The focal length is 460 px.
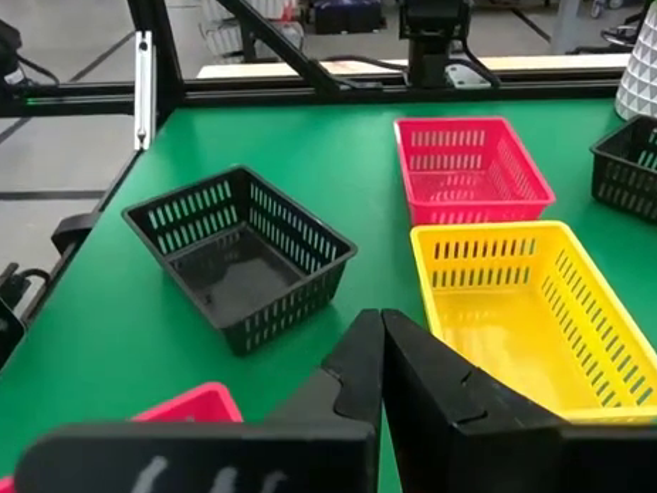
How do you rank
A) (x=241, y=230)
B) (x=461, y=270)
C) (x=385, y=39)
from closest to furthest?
(x=461, y=270), (x=241, y=230), (x=385, y=39)

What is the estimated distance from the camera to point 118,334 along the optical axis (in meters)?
0.327

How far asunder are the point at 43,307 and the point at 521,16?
162.74 inches

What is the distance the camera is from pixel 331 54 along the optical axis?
122.61 inches

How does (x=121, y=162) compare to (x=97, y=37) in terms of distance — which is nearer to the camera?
(x=121, y=162)

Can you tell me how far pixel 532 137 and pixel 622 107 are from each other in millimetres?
128

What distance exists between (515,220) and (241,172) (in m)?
0.225

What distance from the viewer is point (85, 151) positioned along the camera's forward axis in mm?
2235

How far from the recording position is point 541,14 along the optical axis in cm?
361.4

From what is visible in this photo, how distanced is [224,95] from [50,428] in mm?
468

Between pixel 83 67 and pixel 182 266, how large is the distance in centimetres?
329.2

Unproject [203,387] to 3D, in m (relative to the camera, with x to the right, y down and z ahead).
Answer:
(-0.061, 0.069, 0.226)

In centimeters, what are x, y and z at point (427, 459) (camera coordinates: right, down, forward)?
(1.5, 3.2, 6.9)

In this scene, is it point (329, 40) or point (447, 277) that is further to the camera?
point (329, 40)

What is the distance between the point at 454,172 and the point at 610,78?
33.5 centimetres

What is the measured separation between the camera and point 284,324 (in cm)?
31.6

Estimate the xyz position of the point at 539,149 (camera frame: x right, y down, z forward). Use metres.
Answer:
(0.234, -0.107, 0.505)

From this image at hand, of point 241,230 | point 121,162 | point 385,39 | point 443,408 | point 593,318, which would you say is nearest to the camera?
point 443,408

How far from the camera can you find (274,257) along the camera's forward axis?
38.3 centimetres

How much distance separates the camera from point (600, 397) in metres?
0.261

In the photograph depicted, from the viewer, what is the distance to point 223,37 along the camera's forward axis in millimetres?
2364

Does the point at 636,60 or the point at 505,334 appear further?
the point at 636,60

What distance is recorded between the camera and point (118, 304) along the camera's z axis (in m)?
0.349
